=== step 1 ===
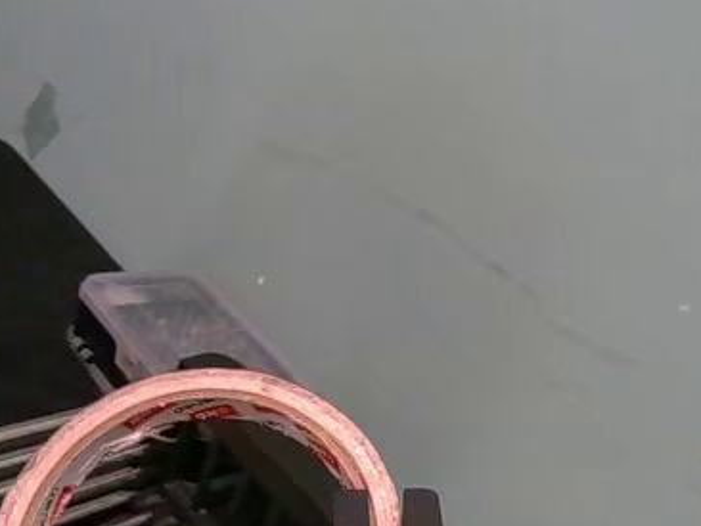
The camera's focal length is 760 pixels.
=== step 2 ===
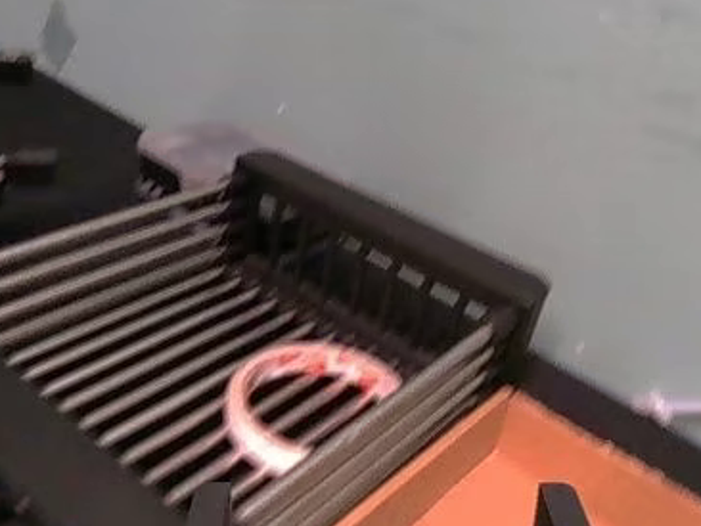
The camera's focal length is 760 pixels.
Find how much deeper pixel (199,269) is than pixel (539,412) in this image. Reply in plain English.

113 millimeters behind.

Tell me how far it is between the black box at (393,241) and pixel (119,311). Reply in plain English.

I get 168 millimeters.

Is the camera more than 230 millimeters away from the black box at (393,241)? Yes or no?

Yes

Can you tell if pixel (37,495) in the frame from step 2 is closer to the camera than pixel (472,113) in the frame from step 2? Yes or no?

Yes

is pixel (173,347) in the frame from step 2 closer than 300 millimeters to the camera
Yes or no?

No

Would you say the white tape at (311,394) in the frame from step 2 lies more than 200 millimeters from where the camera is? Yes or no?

Yes

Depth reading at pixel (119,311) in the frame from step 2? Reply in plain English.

448 millimeters.

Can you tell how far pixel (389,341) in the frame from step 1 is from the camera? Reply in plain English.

440 millimeters, roughly.

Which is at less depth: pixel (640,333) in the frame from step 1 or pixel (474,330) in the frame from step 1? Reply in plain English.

Pretty sure it's pixel (640,333) in the frame from step 1.

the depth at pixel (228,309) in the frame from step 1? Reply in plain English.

The depth is 536 millimeters.

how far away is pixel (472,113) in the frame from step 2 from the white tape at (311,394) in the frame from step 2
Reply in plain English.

I'd say 215 millimeters.

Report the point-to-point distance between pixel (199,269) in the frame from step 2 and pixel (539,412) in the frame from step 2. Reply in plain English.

About 236 millimeters, straight-line.

